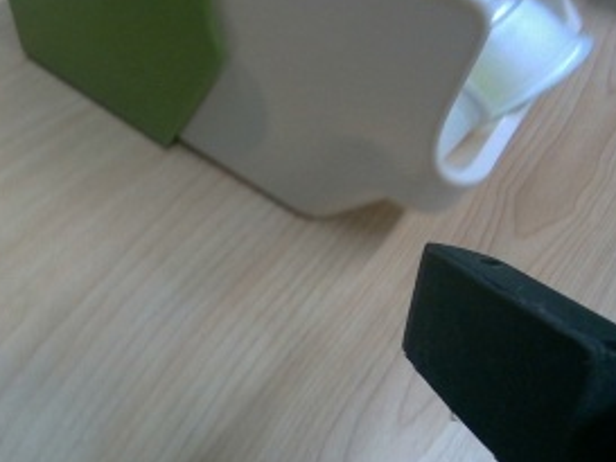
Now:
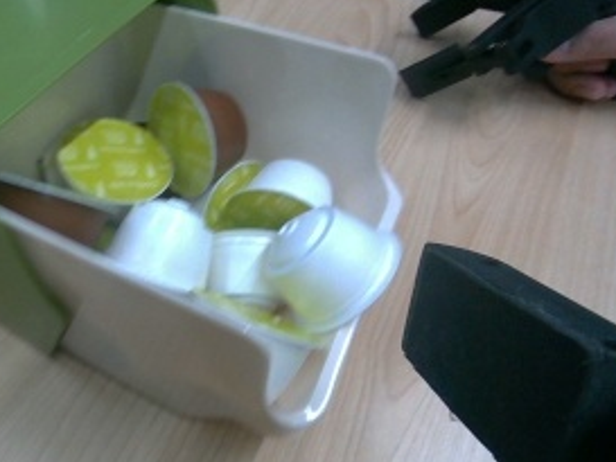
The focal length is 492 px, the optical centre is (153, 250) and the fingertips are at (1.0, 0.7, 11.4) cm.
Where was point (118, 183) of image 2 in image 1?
out of view
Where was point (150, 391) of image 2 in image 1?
[269, 185]
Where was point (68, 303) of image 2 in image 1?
[225, 47]
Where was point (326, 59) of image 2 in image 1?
out of view
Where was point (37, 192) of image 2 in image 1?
out of view
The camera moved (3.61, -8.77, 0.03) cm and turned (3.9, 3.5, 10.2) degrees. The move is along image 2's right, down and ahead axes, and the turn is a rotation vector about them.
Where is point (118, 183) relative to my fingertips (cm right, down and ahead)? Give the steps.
Same point in image 1: out of view, so can't triangulate
Depth by eye ≈ 22.0 cm
Right of the camera = (x − centre x) × depth / focal length = (118 − 153) × 22.0 / 492 = -1.6 cm
Down from the camera = (y − centre y) × depth / focal length = (183 − 250) × 22.0 / 492 = -3.0 cm
Offset = (right, down, depth) − fingertips = (-1.6, -3.0, 22.0) − (1.0, 0.7, 11.4) = (-2.6, -3.7, 10.6) cm
If I closed now, would that point be between the fingertips? no
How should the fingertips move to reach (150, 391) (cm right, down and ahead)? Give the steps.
Same point in image 1: (269, 185)
Lens distortion: small
Corrected for the turn = (269, 185) rotated by (-3.9, -3.5, -10.2) degrees = (227, 203)
Parallax in y = 203 − 391 = -188 px
Pixels from centre = 203 − 250 = -47 px
Depth = (focal length × move down − pixels from centre × move ahead) / parallax = (492 × (-8.77) − (-47) × 0.03) / (-188) = (-4314.84 − (-1.41)) / (-188) = -4313.43 / (-188) = 22.9 cm
Right of the camera = (x − centre x) × depth / focal length = (150 − 153) × 22.9 / 492 = -0.1 cm
Down from the camera = (y − centre y) × depth / focal length = (391 − 250) × 22.9 / 492 = 6.6 cm
Offset = (right, down, depth) − fingertips = (-0.1, 6.6, 22.9) − (1.0, 0.7, 11.4) = (-1.1, 5.9, 11.5) cm
If I closed now, would that point be between the fingertips? no
